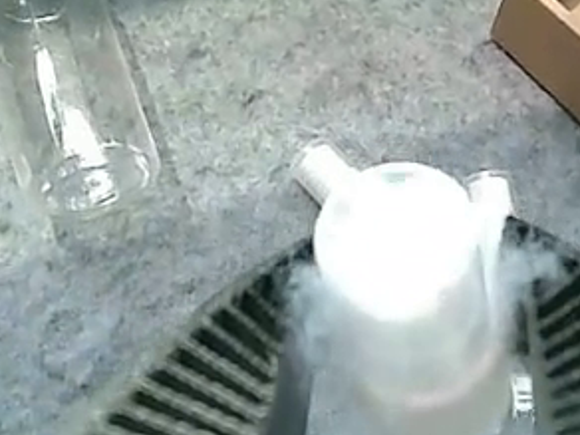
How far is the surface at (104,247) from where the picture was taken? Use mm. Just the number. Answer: 303
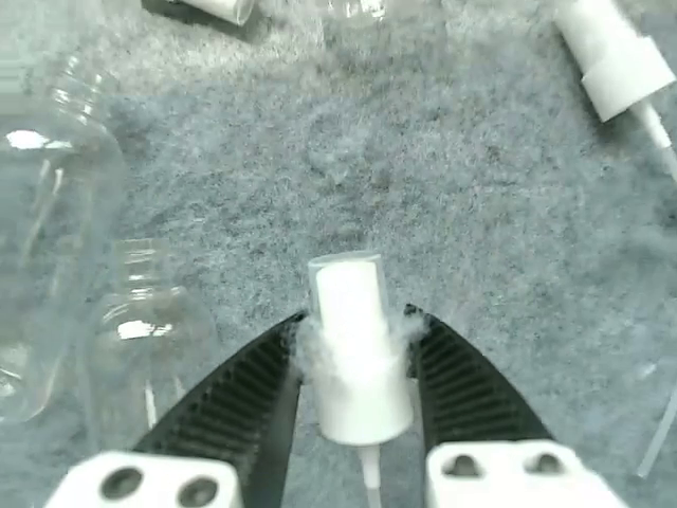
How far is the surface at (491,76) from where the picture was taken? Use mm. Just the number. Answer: 168
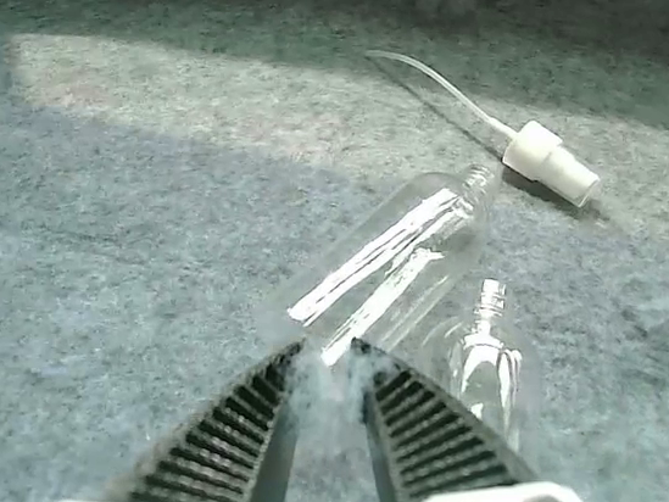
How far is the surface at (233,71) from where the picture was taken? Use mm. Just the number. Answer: 303
